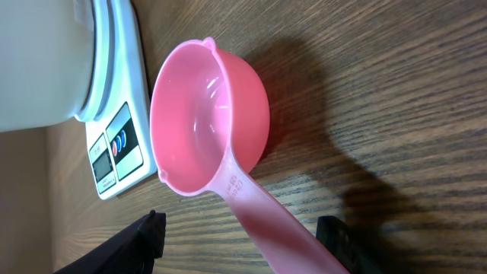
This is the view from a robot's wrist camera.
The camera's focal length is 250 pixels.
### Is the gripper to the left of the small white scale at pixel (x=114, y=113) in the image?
no

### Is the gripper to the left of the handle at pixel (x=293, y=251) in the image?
yes

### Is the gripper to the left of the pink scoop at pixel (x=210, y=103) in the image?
no

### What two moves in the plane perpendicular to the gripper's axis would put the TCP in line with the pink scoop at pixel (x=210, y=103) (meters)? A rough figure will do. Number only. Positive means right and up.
[-0.02, 0.03]

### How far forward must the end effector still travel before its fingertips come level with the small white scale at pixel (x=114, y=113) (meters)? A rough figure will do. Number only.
0.14

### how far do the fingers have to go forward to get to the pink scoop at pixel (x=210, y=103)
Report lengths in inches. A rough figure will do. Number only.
2

